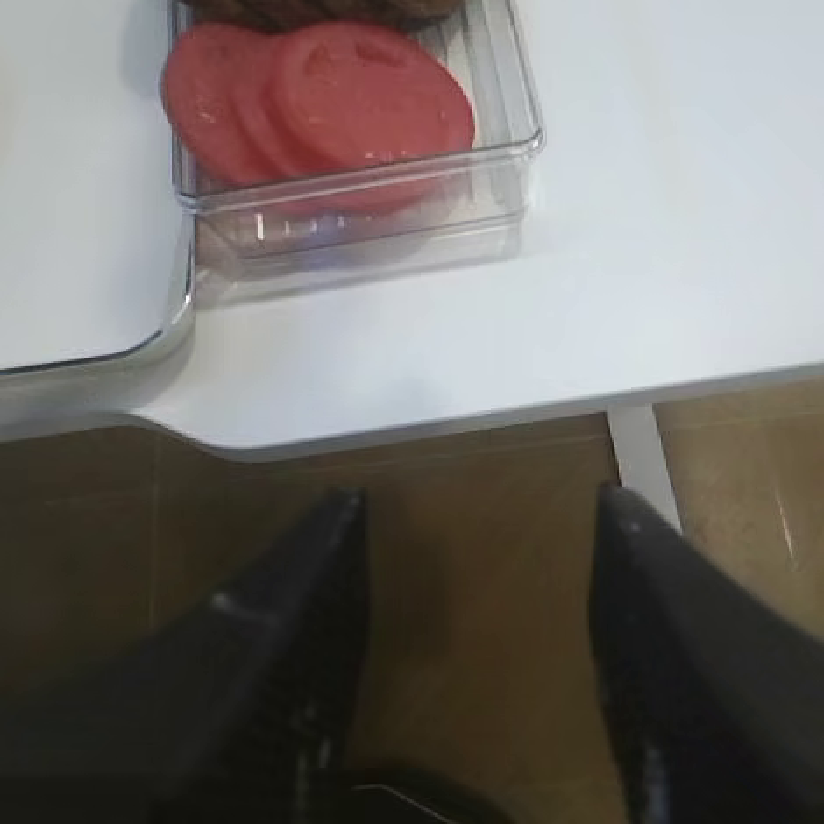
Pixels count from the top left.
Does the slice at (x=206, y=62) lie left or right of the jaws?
Left
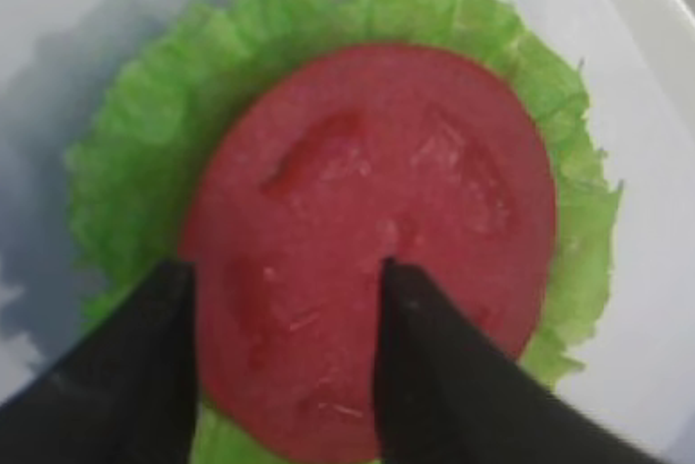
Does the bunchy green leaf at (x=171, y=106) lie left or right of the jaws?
Left
